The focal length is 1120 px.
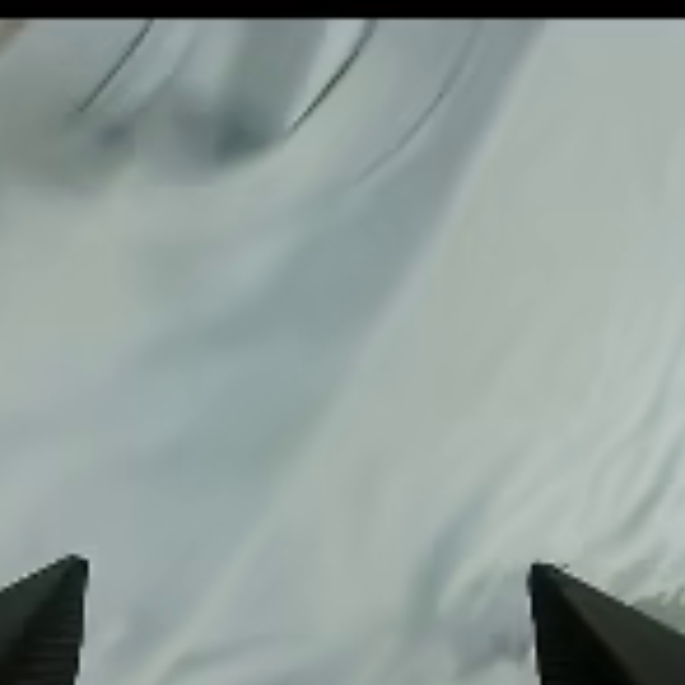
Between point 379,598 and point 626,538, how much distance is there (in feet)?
0.483

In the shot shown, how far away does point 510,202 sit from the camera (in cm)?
33.3

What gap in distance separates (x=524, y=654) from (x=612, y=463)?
85 millimetres

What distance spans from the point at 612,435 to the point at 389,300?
0.486 feet

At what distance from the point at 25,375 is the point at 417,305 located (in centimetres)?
12.1

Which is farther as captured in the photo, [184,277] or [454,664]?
[454,664]

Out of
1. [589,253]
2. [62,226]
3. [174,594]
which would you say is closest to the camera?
[62,226]

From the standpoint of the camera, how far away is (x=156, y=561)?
28.7cm

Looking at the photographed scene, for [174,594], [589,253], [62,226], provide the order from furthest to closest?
[589,253]
[174,594]
[62,226]

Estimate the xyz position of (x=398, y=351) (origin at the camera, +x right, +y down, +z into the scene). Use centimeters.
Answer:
(1.6, 0.3, 32.2)

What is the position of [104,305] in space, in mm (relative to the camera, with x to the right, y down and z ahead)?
(-53, -8, 250)

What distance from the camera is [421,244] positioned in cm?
31.4

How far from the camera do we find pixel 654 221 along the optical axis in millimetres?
388

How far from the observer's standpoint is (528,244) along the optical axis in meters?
0.346

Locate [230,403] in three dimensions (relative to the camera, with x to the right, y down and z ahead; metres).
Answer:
(-0.029, 0.015, 0.286)

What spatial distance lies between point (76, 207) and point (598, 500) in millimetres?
265

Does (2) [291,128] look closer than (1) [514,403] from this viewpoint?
Yes

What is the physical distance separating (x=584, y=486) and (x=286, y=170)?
0.677ft

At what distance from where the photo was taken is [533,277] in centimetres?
35.3

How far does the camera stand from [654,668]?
0.090 metres

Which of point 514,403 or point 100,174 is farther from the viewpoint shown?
point 514,403

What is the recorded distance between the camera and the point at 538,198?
0.341 m

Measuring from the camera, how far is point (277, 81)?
26.2 centimetres
